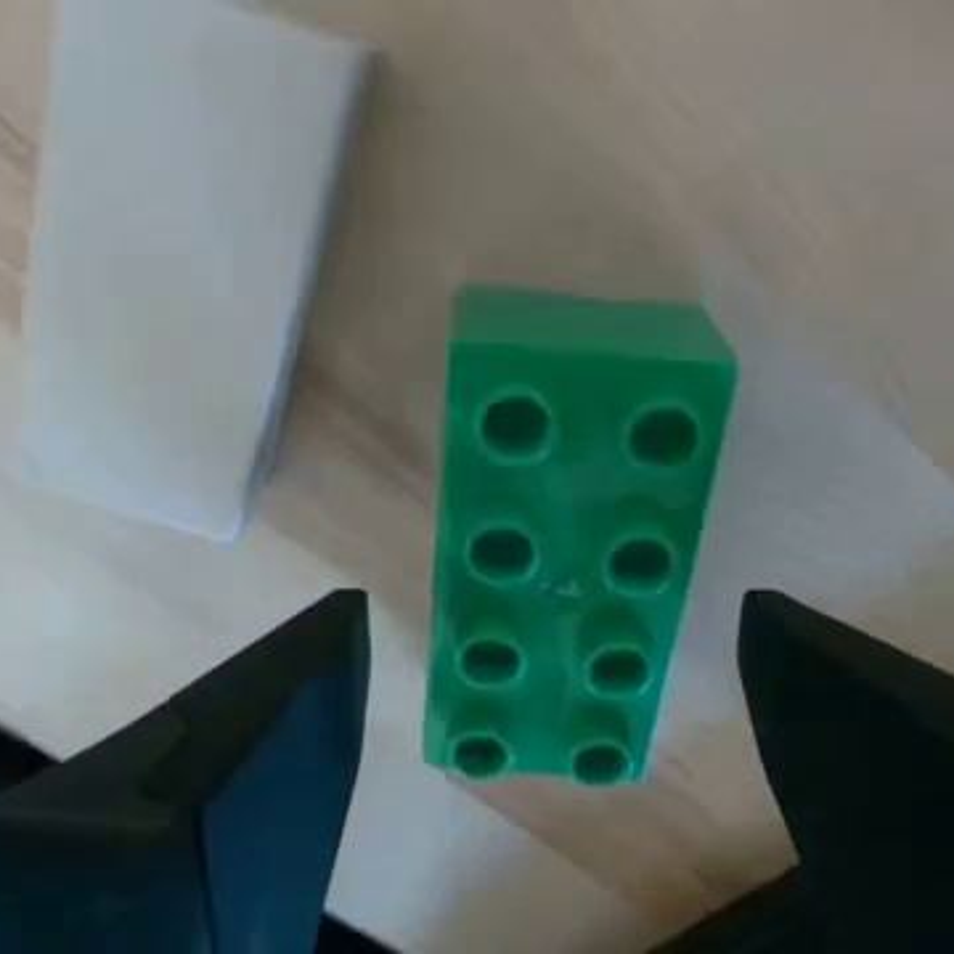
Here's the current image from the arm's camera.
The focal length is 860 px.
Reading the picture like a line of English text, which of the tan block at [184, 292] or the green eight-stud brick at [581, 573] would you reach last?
the green eight-stud brick

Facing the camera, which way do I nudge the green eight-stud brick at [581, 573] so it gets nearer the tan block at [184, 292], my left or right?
right

